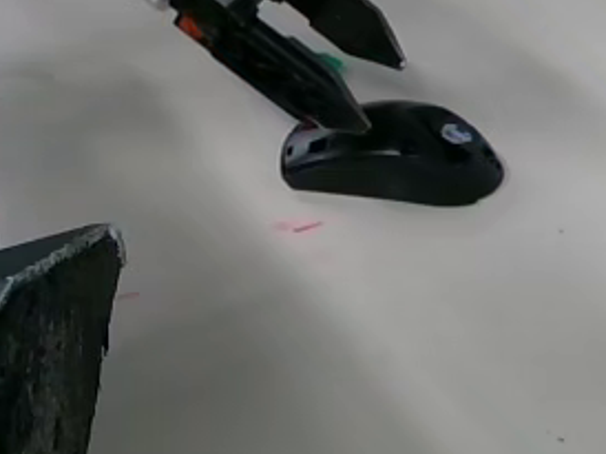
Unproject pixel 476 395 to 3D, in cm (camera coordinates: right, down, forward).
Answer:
(6.1, 5.9, 30.8)

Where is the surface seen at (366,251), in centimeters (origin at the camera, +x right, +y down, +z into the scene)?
(2.8, 1.0, 38.3)

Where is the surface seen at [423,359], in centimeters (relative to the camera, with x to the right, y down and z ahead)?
(4.5, 4.9, 32.5)

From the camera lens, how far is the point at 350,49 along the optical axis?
0.48m

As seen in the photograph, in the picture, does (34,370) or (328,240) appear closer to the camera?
(34,370)

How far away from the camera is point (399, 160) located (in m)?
0.40

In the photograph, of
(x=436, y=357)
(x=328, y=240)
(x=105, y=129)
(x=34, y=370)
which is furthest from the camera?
(x=105, y=129)

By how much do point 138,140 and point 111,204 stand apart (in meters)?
0.06

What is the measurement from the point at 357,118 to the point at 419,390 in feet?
0.48

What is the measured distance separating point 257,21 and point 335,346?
0.511 feet

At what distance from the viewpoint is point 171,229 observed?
0.41 metres

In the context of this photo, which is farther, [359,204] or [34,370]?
[359,204]

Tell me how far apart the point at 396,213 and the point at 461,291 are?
62mm

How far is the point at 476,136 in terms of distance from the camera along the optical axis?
420 mm

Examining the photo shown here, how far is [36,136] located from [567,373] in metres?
0.32

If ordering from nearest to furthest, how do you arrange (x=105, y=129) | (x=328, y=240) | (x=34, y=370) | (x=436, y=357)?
(x=34, y=370) → (x=436, y=357) → (x=328, y=240) → (x=105, y=129)

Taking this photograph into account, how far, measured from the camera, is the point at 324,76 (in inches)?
15.83

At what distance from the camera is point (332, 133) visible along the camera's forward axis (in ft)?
1.37

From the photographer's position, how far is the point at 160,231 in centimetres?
40.6

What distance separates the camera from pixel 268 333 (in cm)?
34.5

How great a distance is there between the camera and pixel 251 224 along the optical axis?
1.334 feet

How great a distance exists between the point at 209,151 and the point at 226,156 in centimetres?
1.1

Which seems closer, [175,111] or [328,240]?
[328,240]
